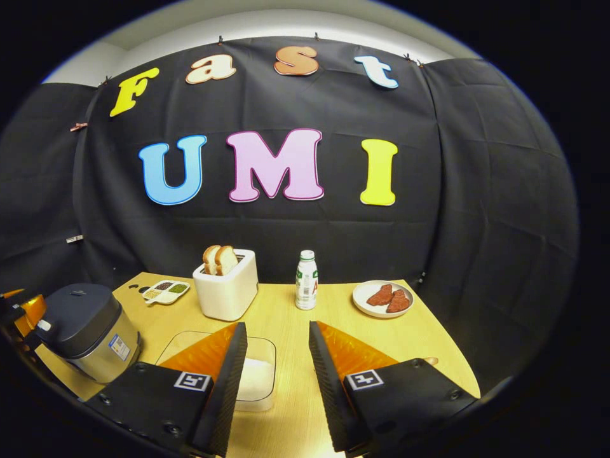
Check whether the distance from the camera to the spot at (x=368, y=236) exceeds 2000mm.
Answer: no
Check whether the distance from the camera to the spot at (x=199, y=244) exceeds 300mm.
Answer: yes
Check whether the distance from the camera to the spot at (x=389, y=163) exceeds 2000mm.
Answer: no
